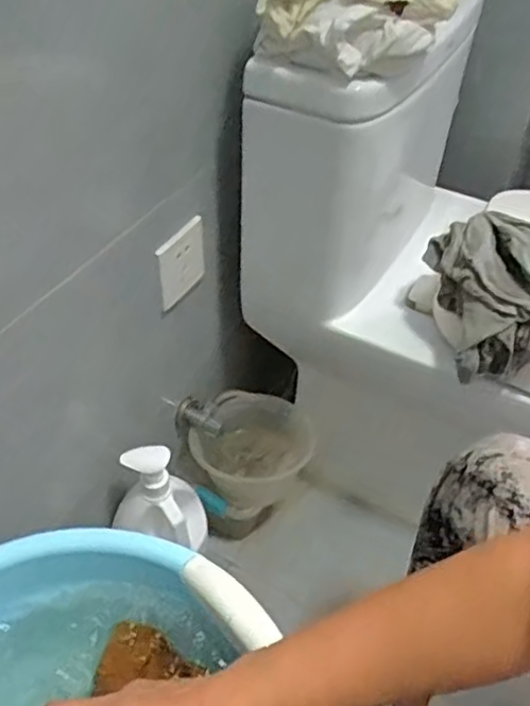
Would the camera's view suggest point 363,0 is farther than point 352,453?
No

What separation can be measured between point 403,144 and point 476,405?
0.541 metres

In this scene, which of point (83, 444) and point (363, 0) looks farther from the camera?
point (83, 444)

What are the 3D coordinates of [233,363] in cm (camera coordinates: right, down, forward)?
(-4.8, 1.6, 99.2)

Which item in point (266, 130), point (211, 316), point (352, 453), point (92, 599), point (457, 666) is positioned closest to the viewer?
point (457, 666)

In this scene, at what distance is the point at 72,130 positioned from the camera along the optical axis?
2.647 feet

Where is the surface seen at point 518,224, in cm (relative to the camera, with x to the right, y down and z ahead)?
(28.3, -14.3, 77.3)

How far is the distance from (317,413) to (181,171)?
0.429 metres

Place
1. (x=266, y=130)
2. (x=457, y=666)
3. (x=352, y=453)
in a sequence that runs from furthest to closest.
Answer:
(x=352, y=453)
(x=266, y=130)
(x=457, y=666)

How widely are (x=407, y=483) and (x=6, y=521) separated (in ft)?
2.045

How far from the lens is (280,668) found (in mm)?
405

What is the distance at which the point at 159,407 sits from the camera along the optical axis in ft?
3.333

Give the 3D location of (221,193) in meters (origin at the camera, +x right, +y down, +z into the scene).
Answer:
(-0.053, -0.190, 0.805)

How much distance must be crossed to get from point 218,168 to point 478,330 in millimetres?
344

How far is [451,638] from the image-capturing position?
0.393m

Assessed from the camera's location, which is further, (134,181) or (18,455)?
(18,455)

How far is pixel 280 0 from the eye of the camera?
620mm

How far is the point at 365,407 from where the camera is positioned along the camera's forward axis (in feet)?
3.356

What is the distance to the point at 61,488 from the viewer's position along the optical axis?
102.8 cm

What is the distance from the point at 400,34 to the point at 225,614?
1.704ft

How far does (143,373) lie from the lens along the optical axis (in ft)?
3.268

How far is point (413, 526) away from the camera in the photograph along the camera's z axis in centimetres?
110.7

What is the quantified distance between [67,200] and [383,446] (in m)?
0.593
